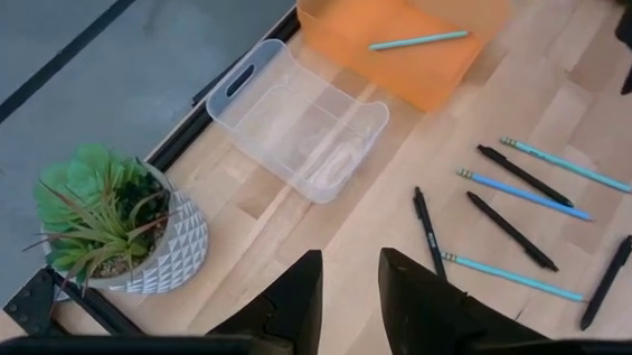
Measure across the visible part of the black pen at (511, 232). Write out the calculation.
Physical size ≈ 14.3 cm
Opposite edges: (467, 193), (555, 271)
Size in the image = √((555 − 467)² + (271 − 193)²) = 118 px
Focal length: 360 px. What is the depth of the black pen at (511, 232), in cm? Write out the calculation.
Depth = focal length × physical size ÷ size in the image = 360 × 14.3 ÷ 118 = 43.6 cm
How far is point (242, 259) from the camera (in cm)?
46.0
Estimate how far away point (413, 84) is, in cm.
50.2
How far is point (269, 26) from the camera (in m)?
1.613
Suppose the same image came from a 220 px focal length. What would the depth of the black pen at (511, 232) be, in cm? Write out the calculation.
Depth = focal length × physical size ÷ size in the image = 220 × 14.3 ÷ 118 = 26.7 cm
